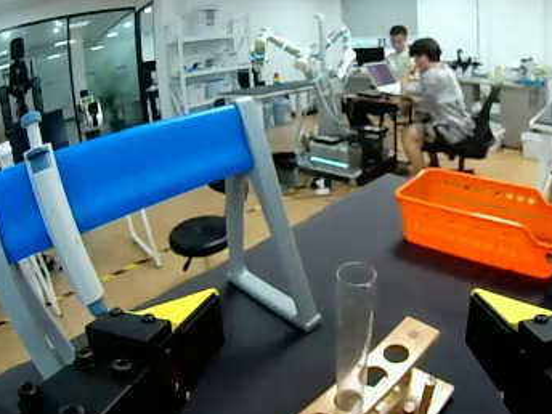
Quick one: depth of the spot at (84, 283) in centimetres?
22.4 cm.
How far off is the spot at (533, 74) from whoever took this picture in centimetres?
275.3 cm.
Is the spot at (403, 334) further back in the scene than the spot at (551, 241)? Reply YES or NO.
NO.
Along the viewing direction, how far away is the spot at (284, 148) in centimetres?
405.8 cm.
